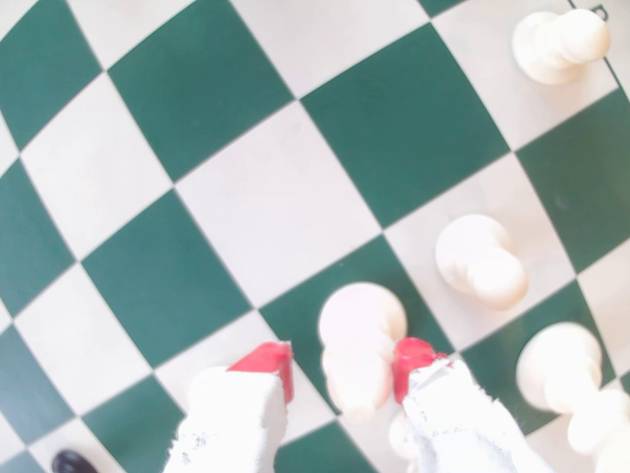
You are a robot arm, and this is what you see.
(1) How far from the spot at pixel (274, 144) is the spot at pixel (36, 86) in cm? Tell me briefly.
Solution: Roughly 7.4 centimeters.
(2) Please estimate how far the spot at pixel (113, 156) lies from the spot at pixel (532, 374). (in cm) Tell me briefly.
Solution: Roughly 12.2 centimeters in a straight line.
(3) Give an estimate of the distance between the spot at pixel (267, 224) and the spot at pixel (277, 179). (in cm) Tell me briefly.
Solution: 1.1 centimeters or so.
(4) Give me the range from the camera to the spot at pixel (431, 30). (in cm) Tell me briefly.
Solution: It's about 11.8 centimeters away.
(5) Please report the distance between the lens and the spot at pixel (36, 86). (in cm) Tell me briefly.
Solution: About 12.8 centimeters from the camera.
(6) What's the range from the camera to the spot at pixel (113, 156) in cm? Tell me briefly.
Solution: Estimated at 13.0 centimeters.
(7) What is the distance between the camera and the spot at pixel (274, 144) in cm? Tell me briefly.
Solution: Looks like 12.7 centimeters.
